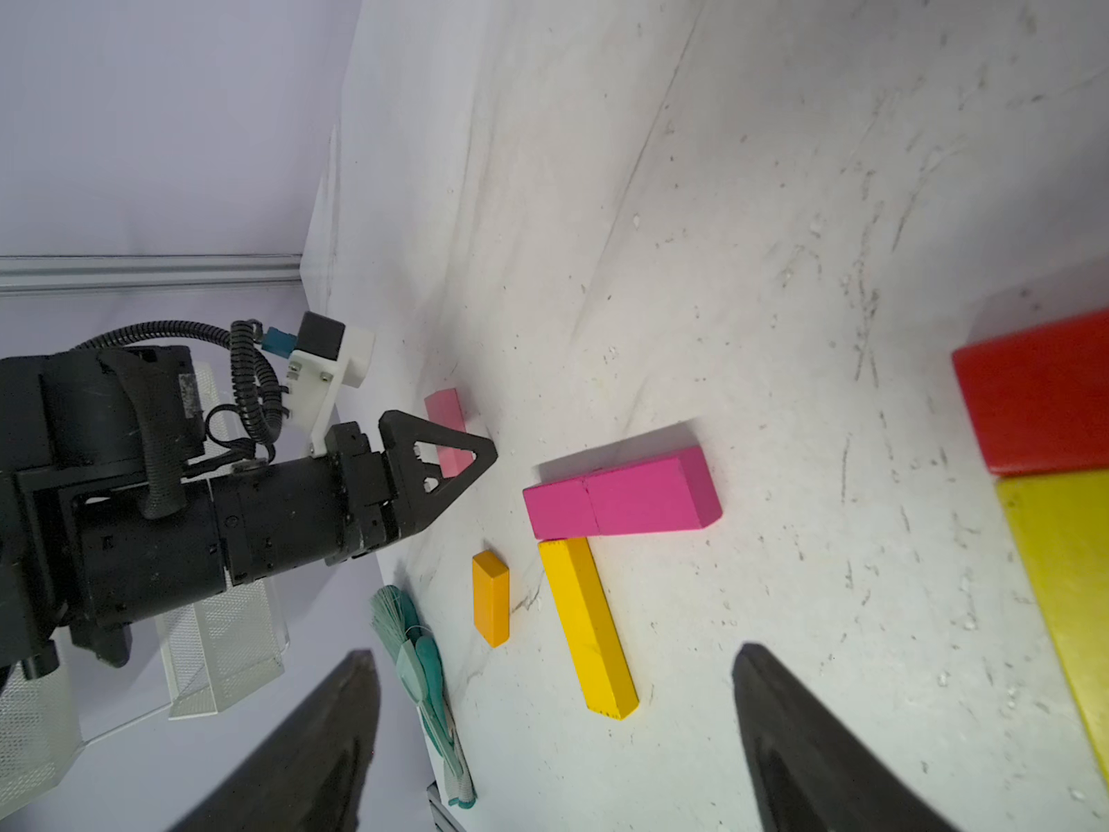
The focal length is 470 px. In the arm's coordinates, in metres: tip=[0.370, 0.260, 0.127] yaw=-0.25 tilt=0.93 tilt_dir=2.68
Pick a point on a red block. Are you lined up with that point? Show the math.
Red block: at (1089, 389)
Going straight down, the gripper lands at: (816, 505)
Gap right in the picture ≈ 0.053 m
Gap up in the picture ≈ 0.053 m
Picture right, in the arm's axes = (cos(yaw), sin(yaw)) = (cos(-0.25), sin(-0.25)) = (0.969, -0.247)
Picture up, in the arm's axes = (-sin(yaw), cos(yaw)) = (0.247, 0.969)
Move = gap right × picture right + gap up × picture up = 0.053 × (0.969, -0.247) + 0.053 × (0.247, 0.969) = (0.064, 0.038) m
New position = tip + move = (0.370, 0.260) + (0.064, 0.038) = (0.434, 0.298) m
Distance to move = √(0.064² + 0.038²) = 0.074 m
Lined up (within 0.02 m)? 0.074 ≥ 0.02, so no
